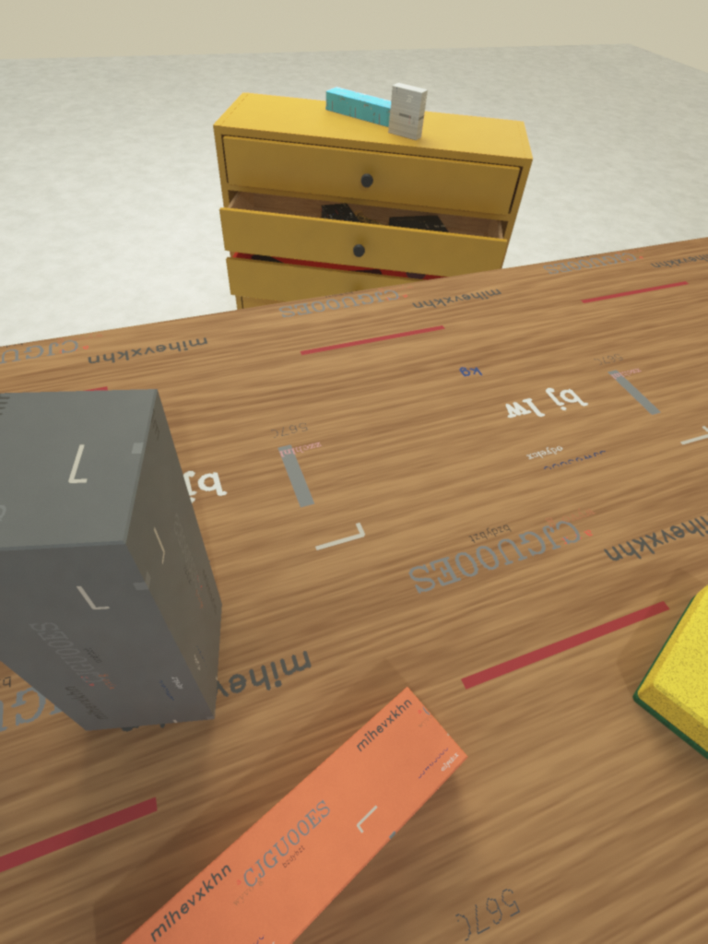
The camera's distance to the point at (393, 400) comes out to 0.50 metres.
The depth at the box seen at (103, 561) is 0.17 metres.
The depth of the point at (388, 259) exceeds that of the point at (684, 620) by 0.87 metres.
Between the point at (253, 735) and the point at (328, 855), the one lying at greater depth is the point at (253, 735).
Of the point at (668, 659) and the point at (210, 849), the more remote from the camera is the point at (668, 659).
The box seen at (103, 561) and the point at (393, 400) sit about 0.36 metres from each other.
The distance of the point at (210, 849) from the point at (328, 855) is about 0.07 metres.
